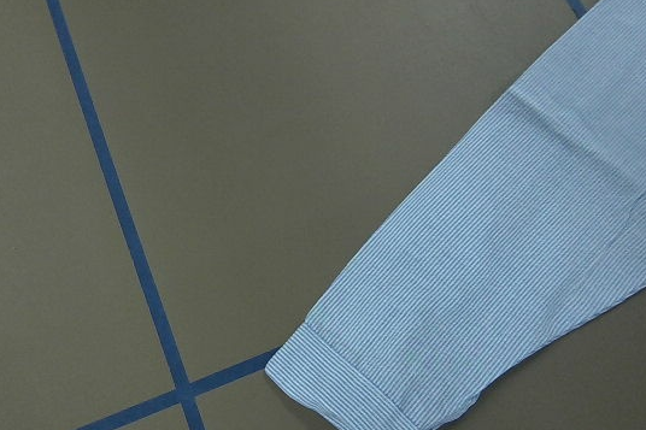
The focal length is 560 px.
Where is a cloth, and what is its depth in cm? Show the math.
Pixel: (538, 225)
Endpoints: (451, 151), (608, 307)
Span in the image = sqrt((608 - 451)**2 + (307 - 151)**2) = 221 px
Actual span ~ 15.7 cm
Distance from the camera = focal length * actual span / span in the image = 560 * 15.7 / 221 = 39.8 cm
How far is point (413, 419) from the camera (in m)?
0.371
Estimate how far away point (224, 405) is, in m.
0.386
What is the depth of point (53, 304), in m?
0.407
